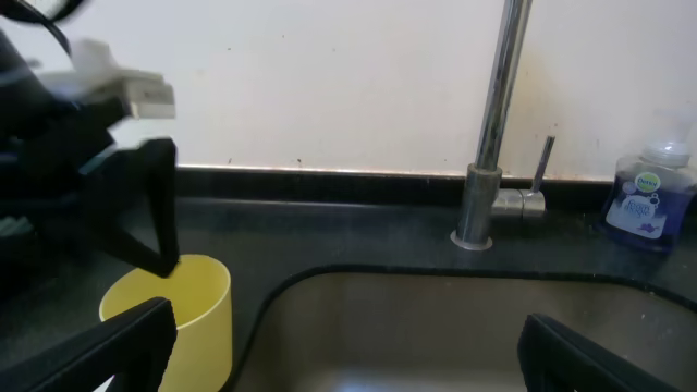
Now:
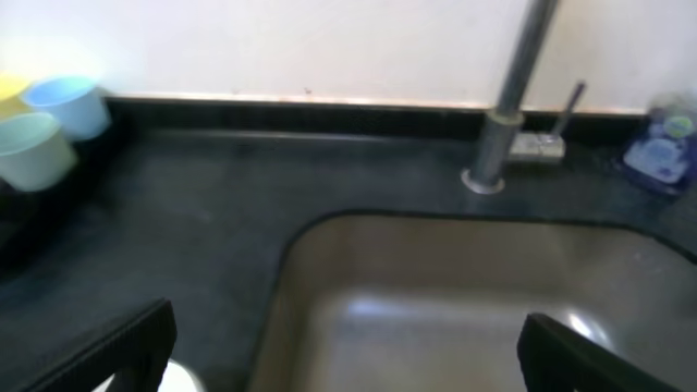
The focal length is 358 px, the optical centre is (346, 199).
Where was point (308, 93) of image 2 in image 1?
[299, 161]
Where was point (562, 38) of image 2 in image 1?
[527, 113]
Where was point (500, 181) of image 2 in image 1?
[488, 239]
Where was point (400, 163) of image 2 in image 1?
[388, 227]
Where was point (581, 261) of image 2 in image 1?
[585, 325]
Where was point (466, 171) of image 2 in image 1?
[454, 231]
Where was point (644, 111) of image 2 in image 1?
[613, 178]
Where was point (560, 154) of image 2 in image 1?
[542, 207]
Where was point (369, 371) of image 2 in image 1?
out of view
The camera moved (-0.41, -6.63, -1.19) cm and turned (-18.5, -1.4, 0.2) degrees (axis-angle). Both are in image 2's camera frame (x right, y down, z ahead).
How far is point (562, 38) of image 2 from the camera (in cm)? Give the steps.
In image 1: (527, 113)
Lens distortion: small
Without the rotation = (527, 113) rotated by (18.5, 1.4, -0.2) degrees = (566, -28)
Disparity in y = -28 - 38 = -66 px
Pixels from centre = -28 - 199 = -227 px
Depth = (focal length * move down - pixels from centre * move ahead) / disparity = (358 * (-6.63) - (-227) * (-1.19)) / (-66) = (-2373.54 - 270.13) / (-66) = -2643.67 / (-66) = 40.1 cm
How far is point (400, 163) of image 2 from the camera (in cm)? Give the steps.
In image 1: (388, 227)
Lens distortion: small
Without the rotation = (388, 227) rotated by (18.5, 1.4, -0.2) degrees = (398, 109)
Disparity in y = 109 - 163 = -54 px
Pixels from centre = 109 - 199 = -90 px
Depth = (focal length * move down - pixels from centre * move ahead) / disparity = (358 * (-6.63) - (-90) * (-1.19)) / (-54) = (-2373.54 - 107.1) / (-54) = -2480.64 / (-54) = 45.9 cm
